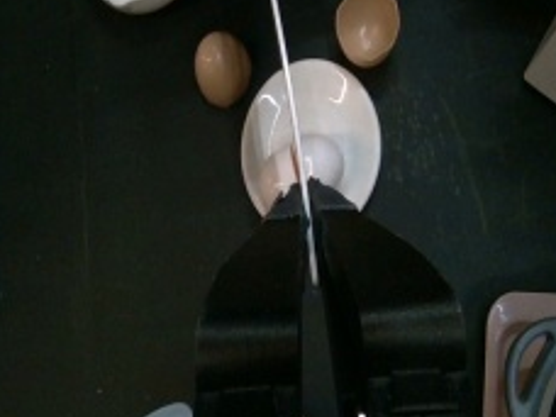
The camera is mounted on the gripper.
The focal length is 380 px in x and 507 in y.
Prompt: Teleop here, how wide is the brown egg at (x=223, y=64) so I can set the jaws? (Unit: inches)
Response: 1.6 in

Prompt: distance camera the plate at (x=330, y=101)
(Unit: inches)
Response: 11.1 in

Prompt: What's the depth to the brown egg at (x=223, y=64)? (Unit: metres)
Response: 0.286 m

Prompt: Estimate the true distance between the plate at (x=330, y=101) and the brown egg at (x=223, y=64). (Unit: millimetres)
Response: 82 mm

